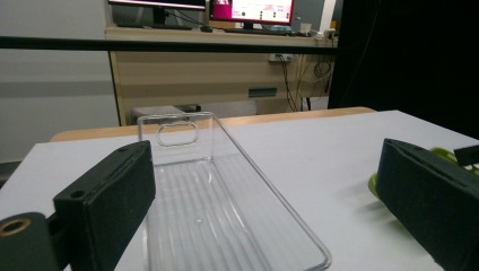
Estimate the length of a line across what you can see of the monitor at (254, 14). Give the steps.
Real size: about 60.2 cm
Edge pixels: (209, 14), (292, 14)
Apparent size = 292 - 209 = 83 px
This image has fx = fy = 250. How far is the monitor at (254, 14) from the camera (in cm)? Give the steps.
Depth = focal length * real size / apparent size = 250 * 60.2 / 83 = 181.3 cm
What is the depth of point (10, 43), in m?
0.861
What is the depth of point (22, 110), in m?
1.196
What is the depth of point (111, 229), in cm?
6.6
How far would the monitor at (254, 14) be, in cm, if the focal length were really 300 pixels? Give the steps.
Depth = focal length * real size / apparent size = 300 * 60.2 / 83 = 217.6 cm
